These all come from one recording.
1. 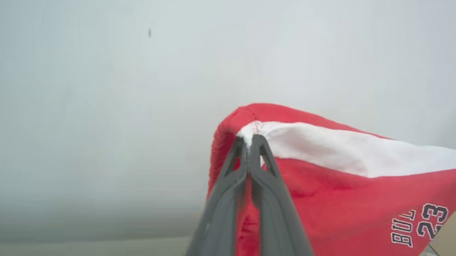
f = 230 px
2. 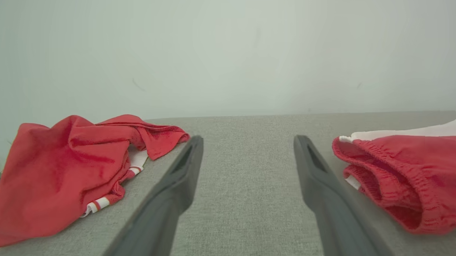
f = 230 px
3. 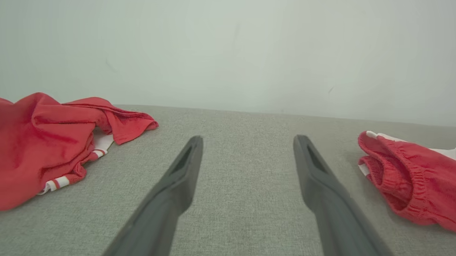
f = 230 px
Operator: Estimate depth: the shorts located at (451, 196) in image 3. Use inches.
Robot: Depth: 8 in.
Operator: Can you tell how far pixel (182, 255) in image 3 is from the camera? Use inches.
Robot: Close to 8 in.
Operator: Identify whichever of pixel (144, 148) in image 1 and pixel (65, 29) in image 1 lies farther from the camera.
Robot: Pixel (144, 148) in image 1 is further away.
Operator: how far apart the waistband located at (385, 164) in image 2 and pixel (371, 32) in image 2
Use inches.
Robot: roughly 17 in
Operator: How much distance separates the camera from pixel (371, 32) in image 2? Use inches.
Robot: Looks like 20 in.
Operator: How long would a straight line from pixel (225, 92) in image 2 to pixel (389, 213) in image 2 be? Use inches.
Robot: I get 19 in.
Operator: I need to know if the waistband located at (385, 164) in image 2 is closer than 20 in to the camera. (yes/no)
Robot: Yes.
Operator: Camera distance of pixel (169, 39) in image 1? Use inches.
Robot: Approximately 13 in.
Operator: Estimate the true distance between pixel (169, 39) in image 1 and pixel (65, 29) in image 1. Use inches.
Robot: Approximately 5 in.
